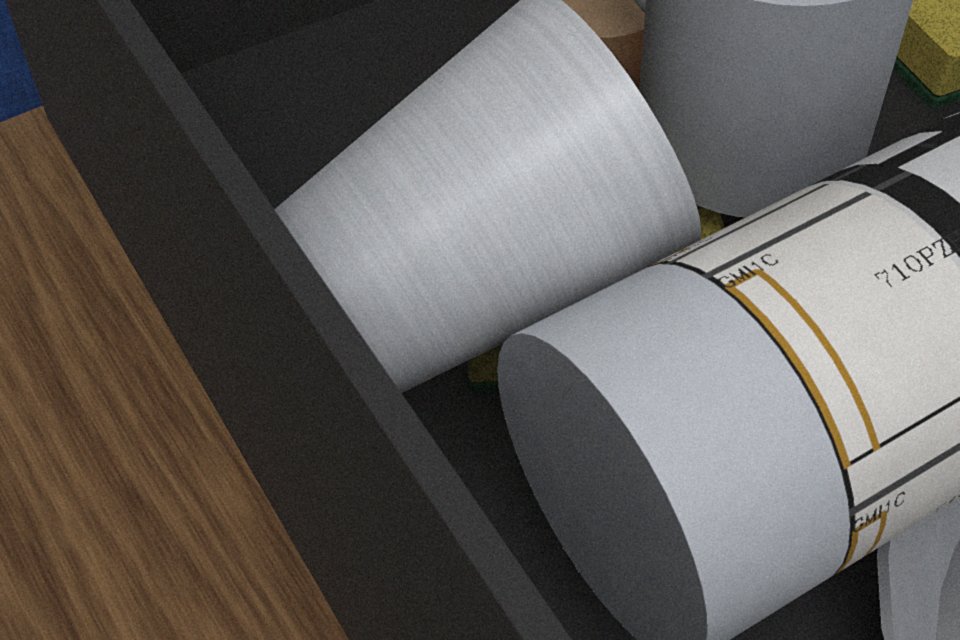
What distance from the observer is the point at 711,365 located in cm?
27.5

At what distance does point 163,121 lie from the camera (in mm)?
283

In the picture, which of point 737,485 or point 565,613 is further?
point 565,613

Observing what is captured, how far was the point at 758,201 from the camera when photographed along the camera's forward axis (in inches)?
15.46

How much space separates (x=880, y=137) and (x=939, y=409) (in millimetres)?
243

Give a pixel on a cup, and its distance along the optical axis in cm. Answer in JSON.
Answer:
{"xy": [494, 196], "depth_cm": 30.0}

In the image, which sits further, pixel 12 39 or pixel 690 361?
pixel 12 39

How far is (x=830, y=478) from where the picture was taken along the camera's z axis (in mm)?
276

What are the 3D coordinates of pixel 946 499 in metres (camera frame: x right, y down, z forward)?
(0.112, 0.043, 0.305)

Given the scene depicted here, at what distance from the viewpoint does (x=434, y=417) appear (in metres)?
0.421

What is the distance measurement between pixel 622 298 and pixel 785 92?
0.098 meters

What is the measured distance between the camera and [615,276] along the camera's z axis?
1.056ft

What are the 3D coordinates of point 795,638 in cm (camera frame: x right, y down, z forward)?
(9.3, 9.4, 37.4)

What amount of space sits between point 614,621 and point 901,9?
0.193 m

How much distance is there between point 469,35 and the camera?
0.540 m

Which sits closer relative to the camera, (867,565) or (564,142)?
(564,142)

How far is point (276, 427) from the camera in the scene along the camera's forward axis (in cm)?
32.6

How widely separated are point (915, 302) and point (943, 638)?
13.3 cm
